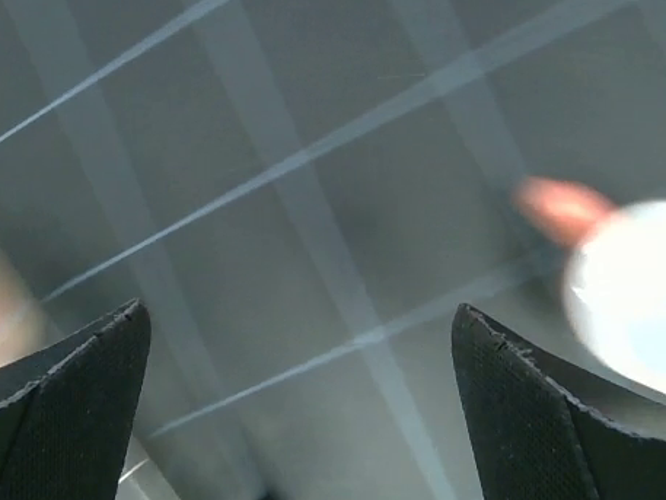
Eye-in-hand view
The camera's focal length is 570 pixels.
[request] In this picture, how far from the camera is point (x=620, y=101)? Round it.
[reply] Roughly 30 centimeters
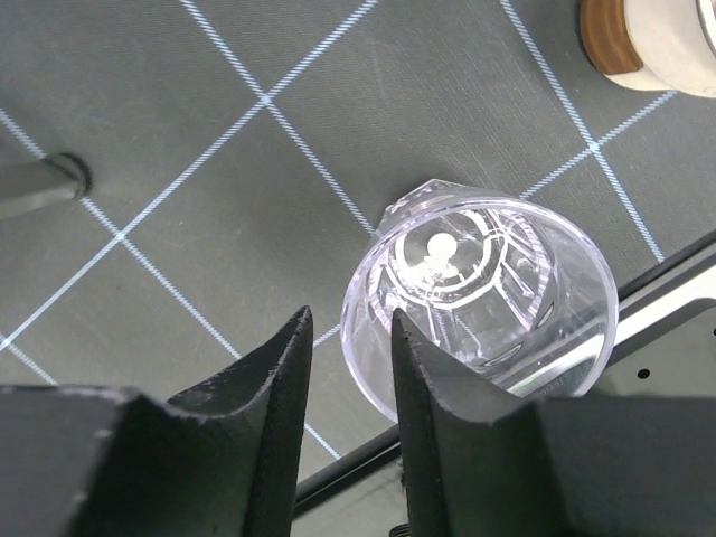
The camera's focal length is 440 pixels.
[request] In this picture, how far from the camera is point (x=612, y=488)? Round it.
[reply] Roughly 3 centimeters
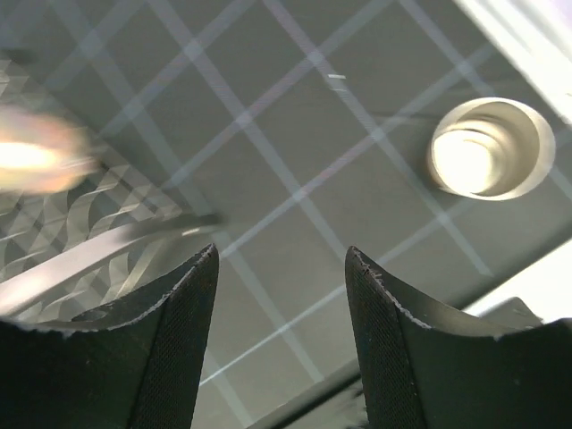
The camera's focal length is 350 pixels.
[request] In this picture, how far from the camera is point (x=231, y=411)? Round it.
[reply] Roughly 41 centimeters
